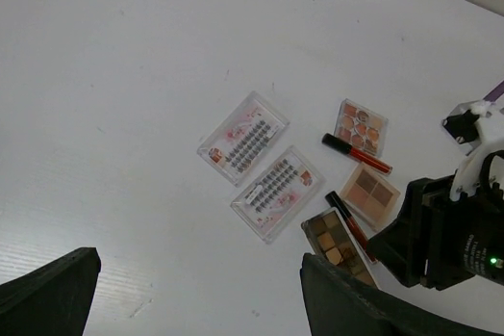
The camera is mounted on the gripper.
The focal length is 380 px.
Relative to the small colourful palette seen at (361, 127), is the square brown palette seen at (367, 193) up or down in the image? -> down
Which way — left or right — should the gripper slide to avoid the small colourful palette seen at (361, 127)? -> left
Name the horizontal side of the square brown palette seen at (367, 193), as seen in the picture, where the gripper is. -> left
